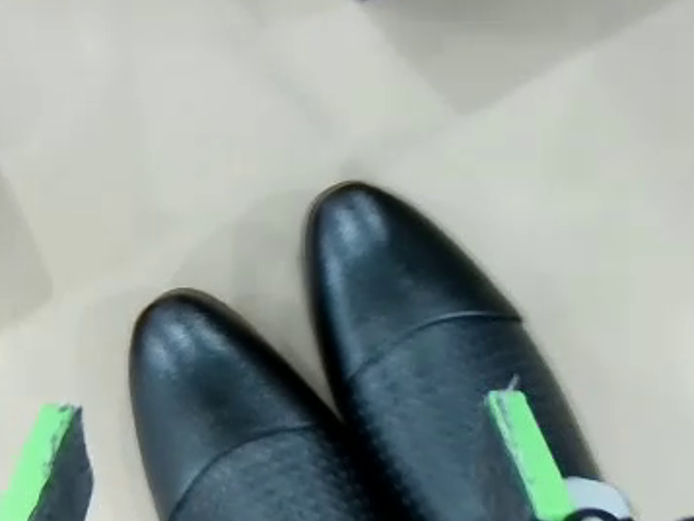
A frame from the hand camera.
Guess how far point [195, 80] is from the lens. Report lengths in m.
0.295 m
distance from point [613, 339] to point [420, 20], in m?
0.171 m
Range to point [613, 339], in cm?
31.2 cm
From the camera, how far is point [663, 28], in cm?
31.9 cm
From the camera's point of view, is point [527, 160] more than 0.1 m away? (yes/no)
yes
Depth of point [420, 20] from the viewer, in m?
0.306 m
